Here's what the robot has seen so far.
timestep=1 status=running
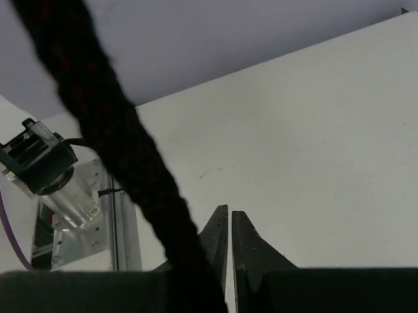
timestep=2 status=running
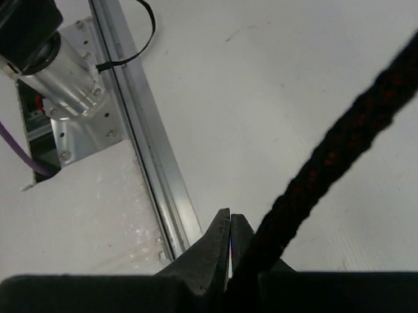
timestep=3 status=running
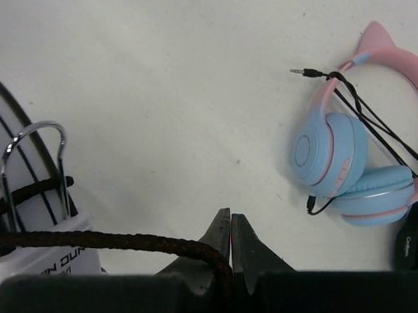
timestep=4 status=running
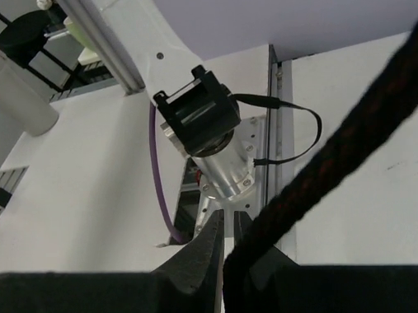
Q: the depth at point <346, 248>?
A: 33.1 centimeters
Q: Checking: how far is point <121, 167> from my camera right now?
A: 57.0 centimeters
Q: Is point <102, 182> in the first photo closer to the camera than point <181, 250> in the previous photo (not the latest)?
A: No
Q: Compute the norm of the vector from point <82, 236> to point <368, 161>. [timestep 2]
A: 31.4 centimeters
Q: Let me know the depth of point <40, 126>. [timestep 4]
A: 74.9 centimeters
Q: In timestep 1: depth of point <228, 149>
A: 55.8 centimeters
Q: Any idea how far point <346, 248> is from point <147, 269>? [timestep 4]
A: 24.4 centimeters
